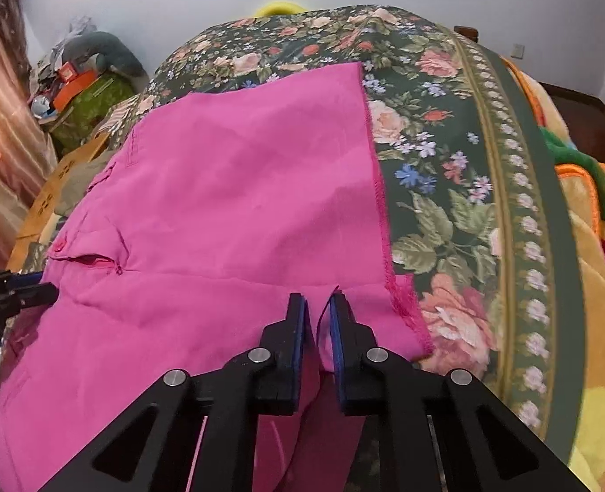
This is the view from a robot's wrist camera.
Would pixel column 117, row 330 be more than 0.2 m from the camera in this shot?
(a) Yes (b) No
(b)

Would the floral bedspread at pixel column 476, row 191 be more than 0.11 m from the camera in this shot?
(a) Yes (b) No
(a)

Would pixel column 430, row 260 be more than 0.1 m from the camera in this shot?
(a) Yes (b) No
(a)

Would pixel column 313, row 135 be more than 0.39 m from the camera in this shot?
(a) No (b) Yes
(a)

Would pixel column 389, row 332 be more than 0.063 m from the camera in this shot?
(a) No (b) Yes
(b)

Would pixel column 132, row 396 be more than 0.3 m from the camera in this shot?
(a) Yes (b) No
(b)

